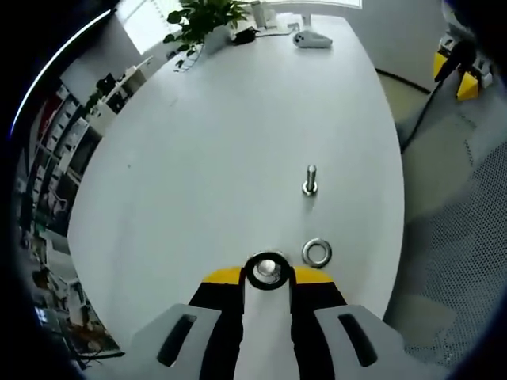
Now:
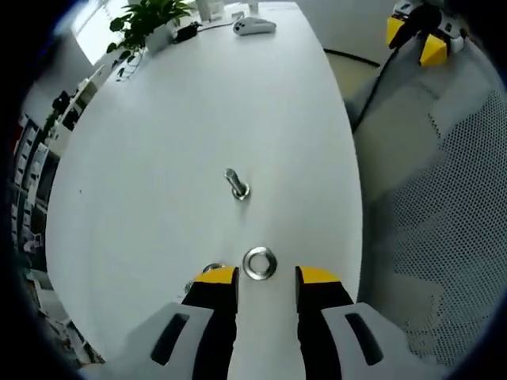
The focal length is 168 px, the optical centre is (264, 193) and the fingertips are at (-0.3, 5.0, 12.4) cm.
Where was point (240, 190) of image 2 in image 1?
[310, 186]
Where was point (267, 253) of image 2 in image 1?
[326, 246]
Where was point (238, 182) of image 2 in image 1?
[313, 178]
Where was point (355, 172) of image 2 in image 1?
[400, 187]
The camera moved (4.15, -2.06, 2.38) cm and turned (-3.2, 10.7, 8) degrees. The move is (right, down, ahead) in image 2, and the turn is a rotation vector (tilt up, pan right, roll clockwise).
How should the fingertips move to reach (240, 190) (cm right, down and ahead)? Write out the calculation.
Same point in image 1: (310, 186)
Lens distortion: small
Corrected for the turn = (310, 186) rotated by (3.2, -10.7, -8) degrees = (276, 173)
Parallax in x = 276 - 240 = 36 px
Pixels from centre = 276 - 264 = 12 px
Depth = (focal length * move right - pixels from centre * move ahead) / parallax = (168 * 4.15 - 12 * 2.38) / 36 = (697.2 - 28.56) / 36 = 668.64 / 36 = 18.6 cm
Right of the camera = (x - centre x) * depth / focal length = (240 - 264) * 18.6 / 168 = -2.7 cm
Down from the camera = (y - centre y) * depth / focal length = (190 - 193) * 18.6 / 168 = -0.3 cm
From the fingertips = (right, down, depth) - fingertips = (-2.7, -0.3, 18.6) - (-0.3, 5.0, 12.4) = (-2.4, -5.3, 6.2) cm
Is that point where the fingertips would close? no
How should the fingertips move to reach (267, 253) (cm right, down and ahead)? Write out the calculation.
Same point in image 1: (326, 246)
Lens distortion: too large to triangulate
Depth by eye ≈ 17.8 cm
Right of the camera ≈ 0.4 cm
Down from the camera ≈ 6.7 cm
From the fingertips = (right, down, depth) - fingertips = (0.4, 6.7, 17.8) - (-0.3, 5.0, 12.4) = (0.7, 1.7, 5.4) cm
Is that point where the fingertips would close? no
